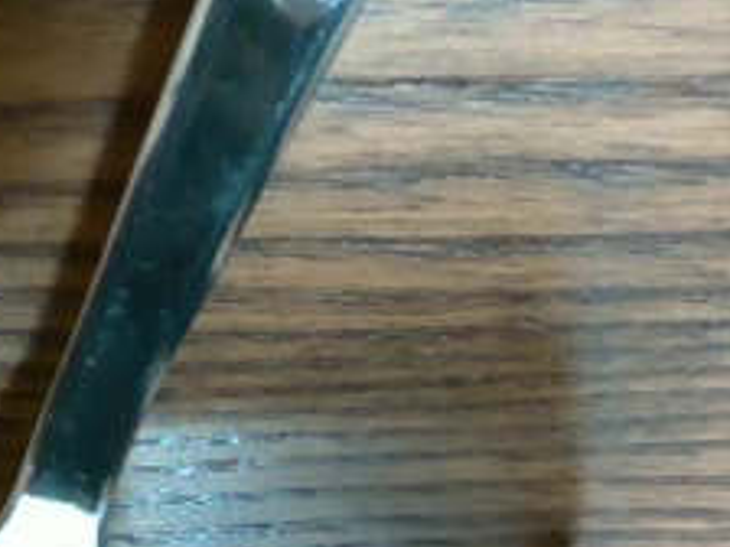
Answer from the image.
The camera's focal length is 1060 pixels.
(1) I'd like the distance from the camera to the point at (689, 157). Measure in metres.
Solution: Approx. 0.088 m
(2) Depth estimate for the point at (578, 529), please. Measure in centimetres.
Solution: Approx. 10.3 cm
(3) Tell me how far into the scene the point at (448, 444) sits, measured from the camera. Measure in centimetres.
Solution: Approx. 9.6 cm
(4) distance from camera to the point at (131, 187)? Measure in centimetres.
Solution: Approx. 7.5 cm
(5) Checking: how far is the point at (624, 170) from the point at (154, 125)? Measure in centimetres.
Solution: Approx. 3.7 cm
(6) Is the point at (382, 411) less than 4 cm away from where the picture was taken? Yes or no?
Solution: No
